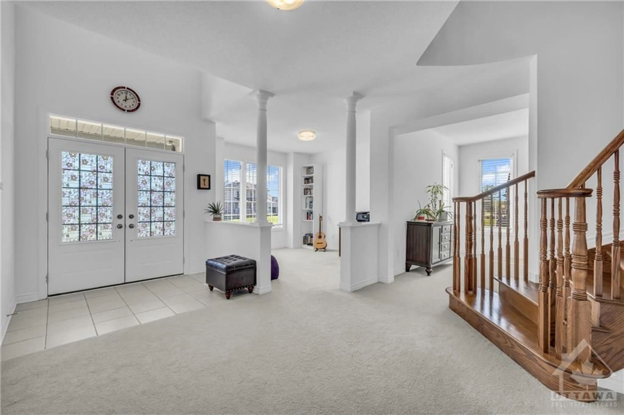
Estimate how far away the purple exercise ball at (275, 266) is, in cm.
441.0
